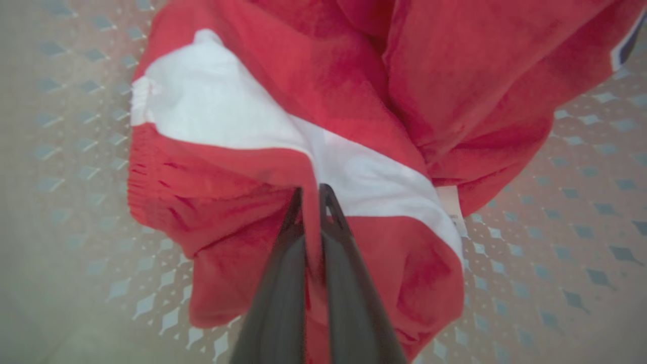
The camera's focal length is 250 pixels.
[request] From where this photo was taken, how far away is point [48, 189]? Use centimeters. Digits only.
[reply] 9.7
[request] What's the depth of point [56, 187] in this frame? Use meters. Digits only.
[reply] 0.098
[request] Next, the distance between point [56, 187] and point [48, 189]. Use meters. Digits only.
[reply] 0.003
